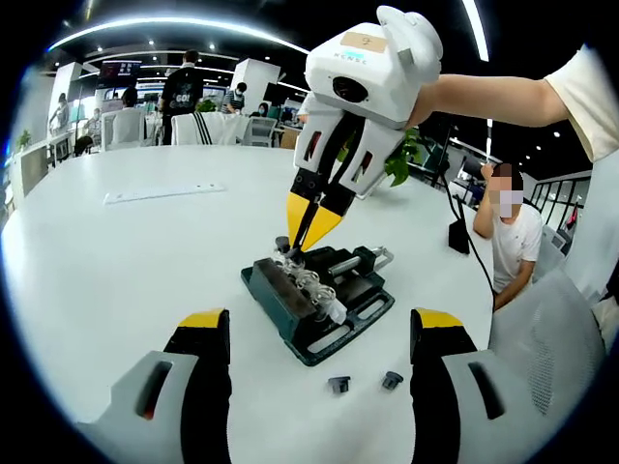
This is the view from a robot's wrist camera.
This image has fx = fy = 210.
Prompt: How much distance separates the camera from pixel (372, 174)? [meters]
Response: 0.152 m

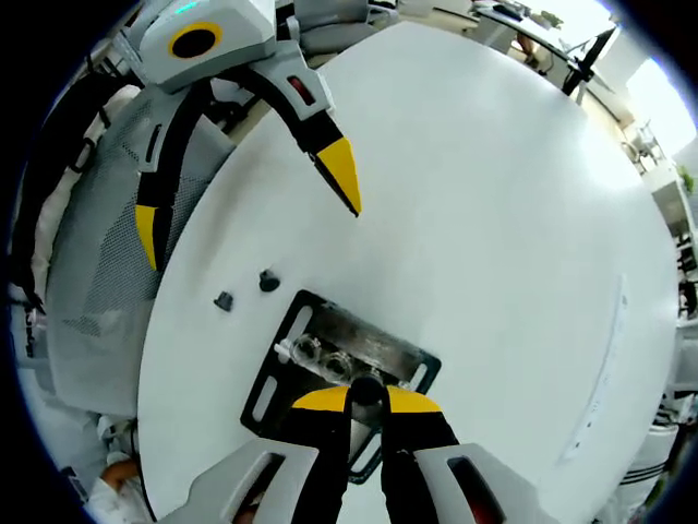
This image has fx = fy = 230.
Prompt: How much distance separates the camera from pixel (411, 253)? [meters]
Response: 0.202 m

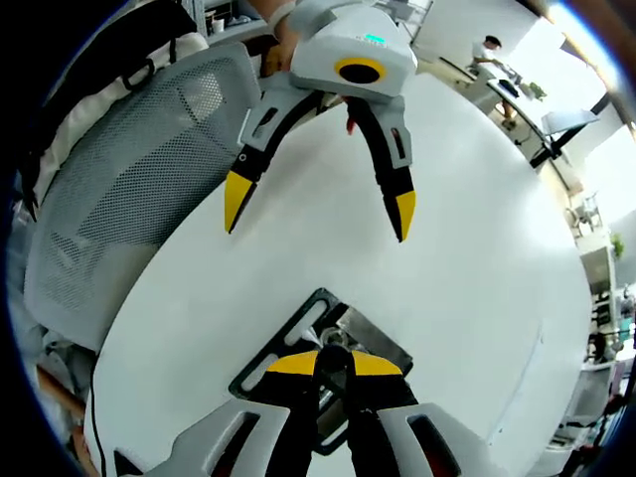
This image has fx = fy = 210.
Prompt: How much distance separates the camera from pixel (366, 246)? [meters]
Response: 0.234 m

